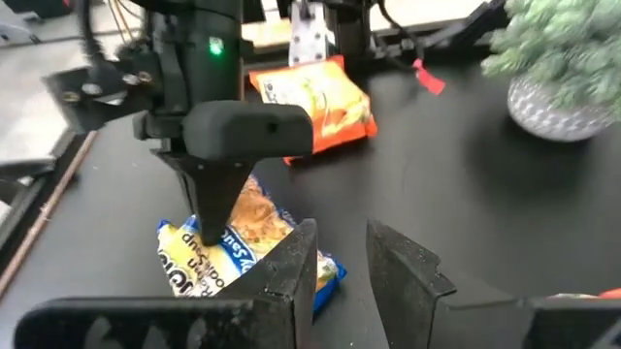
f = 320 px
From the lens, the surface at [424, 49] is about 402 millimeters away.
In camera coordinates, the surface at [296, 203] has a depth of 304 millimeters.
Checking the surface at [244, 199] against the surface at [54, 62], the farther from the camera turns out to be the surface at [54, 62].
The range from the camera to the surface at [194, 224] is 231 millimeters.
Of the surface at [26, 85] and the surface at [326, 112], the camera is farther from the surface at [26, 85].
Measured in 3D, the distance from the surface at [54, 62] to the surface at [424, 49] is 3182 millimeters.
